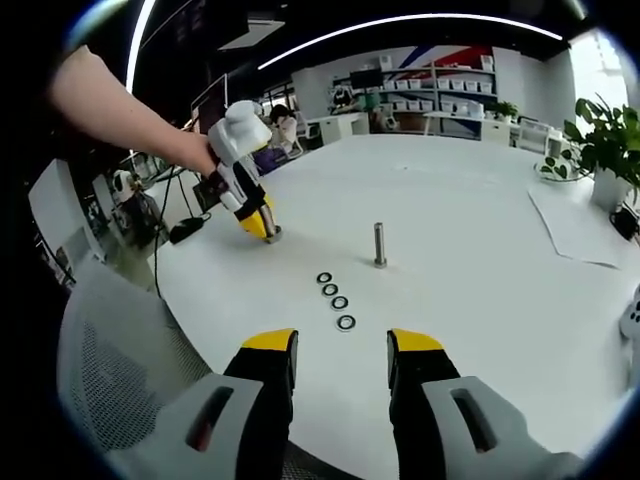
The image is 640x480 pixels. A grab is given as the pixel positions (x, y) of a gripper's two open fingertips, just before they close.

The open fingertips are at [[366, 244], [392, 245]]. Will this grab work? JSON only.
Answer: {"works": true}

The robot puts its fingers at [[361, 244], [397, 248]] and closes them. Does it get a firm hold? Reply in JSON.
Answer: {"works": true}

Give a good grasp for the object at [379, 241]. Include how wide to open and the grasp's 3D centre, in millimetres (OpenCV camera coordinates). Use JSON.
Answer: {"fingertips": [[362, 245], [396, 246]], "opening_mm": 41, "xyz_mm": [54, 8, 246]}

